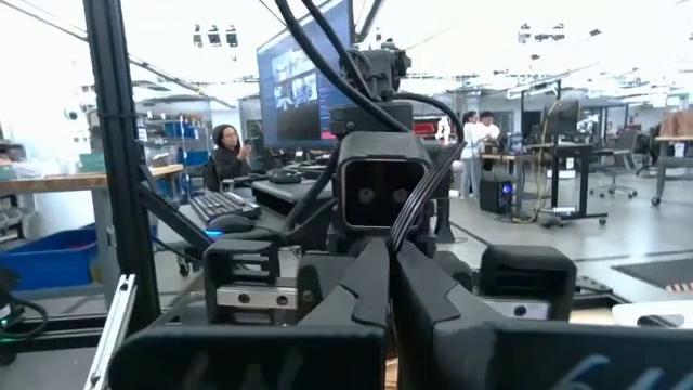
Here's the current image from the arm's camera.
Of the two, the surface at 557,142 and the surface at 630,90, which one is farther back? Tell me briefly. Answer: The surface at 630,90 is farther.
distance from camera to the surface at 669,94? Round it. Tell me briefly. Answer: Estimated at 5.2 metres.
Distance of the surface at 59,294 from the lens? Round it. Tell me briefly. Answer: Maybe 1.8 metres.
